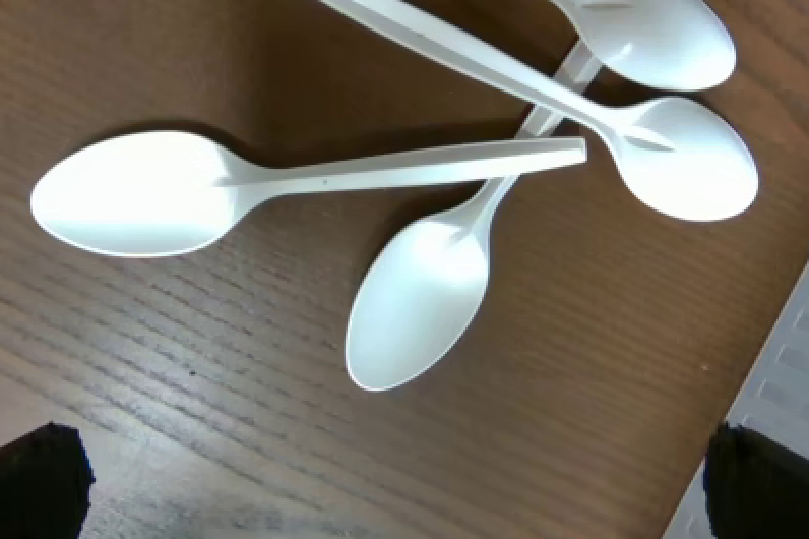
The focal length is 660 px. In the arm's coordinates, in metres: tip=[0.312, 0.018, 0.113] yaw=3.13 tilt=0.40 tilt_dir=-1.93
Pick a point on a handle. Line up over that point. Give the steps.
Handle: pixel (462, 163)
Where the gripper would land: (331, 301)
Gap right in the picture ≈ 0.039 m
Gap up in the picture ≈ 0.044 m
Picture right, in the arm's axes = (cos(yaw), sin(yaw)) = (cos(3.13), sin(3.13)) = (-1.000, 0.012)
Picture up, in the arm's axes = (-sin(yaw), cos(yaw)) = (-0.012, -1.000)
Move = gap right × picture right + gap up × picture up = 0.039 × (-1.000, 0.012) + 0.044 × (-0.012, -1.000) = (-0.040, -0.044) m
Goal = tip + move = (0.312, 0.018) + (-0.040, -0.044) = (0.272, -0.026) m
Distance to move = √((-0.040)² + (-0.044)²) = 0.059 m
Already lined up (within 0.02 m)? 0.059 ≥ 0.02, so no
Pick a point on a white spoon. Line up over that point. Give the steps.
White spoon: pixel (147, 196)
Where the gripper would land: (331, 301)
Gap right in the picture ≈ -0.056 m
Gap up in the picture ≈ 0.034 m
Picture right, in the arm's axes = (cos(yaw), sin(yaw)) = (cos(3.13), sin(3.13)) = (-1.000, 0.012)
Picture up, in the arm's axes = (-sin(yaw), cos(yaw)) = (-0.012, -1.000)
Move = gap right × picture right + gap up × picture up = -0.056 × (-1.000, 0.012) + 0.034 × (-0.012, -1.000) = (0.056, -0.035) m
Goal = tip + move = (0.312, 0.018) + (0.056, -0.035) = (0.368, -0.017) m
Distance to move = √(0.056² + (-0.035)²) = 0.066 m
Already lined up (within 0.02 m)? 0.066 ≥ 0.02, so no
